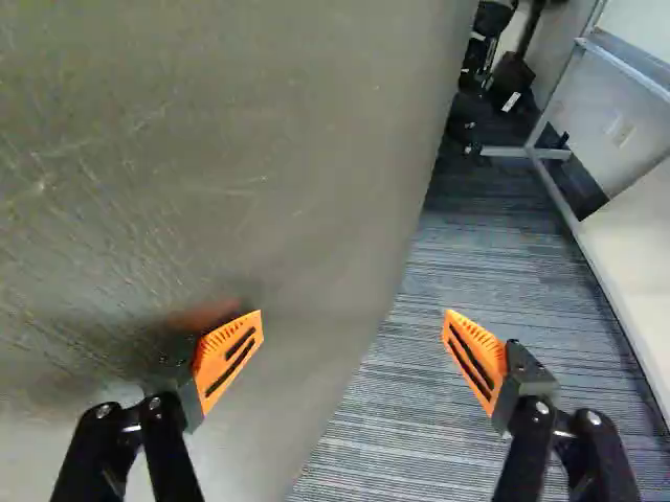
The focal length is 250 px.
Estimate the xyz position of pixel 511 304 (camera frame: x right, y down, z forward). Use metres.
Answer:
(0.695, 0.184, 1.033)

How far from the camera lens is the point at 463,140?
172.3cm

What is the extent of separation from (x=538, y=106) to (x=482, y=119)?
40.8 cm

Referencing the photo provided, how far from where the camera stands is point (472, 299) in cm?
105.2

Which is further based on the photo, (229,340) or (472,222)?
(472,222)

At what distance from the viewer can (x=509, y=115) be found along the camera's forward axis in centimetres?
201.3

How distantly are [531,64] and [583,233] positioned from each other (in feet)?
5.835

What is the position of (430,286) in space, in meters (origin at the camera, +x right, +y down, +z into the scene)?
(0.380, 0.112, 1.098)

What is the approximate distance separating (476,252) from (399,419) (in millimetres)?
818

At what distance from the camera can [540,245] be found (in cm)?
120.8

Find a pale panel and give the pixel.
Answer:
[628, 135]

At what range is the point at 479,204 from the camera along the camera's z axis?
139.3cm

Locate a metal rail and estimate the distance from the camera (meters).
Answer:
(555, 194), 1.276 meters

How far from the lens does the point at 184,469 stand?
3.23 inches

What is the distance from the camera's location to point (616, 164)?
1.220m

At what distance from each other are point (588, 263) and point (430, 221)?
693 millimetres

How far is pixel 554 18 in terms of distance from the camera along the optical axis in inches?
67.43

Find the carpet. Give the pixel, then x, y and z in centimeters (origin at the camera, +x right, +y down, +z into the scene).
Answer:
(387, 418), at (14.2, 51.7, 81.0)

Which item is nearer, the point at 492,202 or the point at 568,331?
the point at 568,331

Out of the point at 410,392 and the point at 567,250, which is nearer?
the point at 410,392
